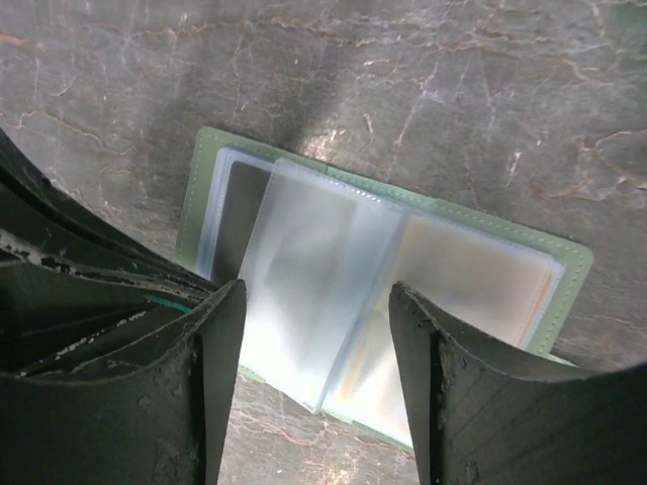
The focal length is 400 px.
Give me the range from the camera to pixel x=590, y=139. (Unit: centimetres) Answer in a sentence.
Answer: Looking through the camera, pixel x=590, y=139 is about 13.6 centimetres away.
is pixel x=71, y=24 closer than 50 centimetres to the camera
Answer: yes
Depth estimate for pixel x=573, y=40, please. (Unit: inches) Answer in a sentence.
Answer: In camera coordinates, pixel x=573, y=40 has a depth of 5.2 inches.
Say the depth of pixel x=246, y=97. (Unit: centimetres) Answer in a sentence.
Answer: The camera sees pixel x=246, y=97 at a depth of 16.7 centimetres.
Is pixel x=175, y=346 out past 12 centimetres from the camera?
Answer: no
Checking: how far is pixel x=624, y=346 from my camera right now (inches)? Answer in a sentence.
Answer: Along the camera's viewing axis, pixel x=624, y=346 is 5.6 inches out.
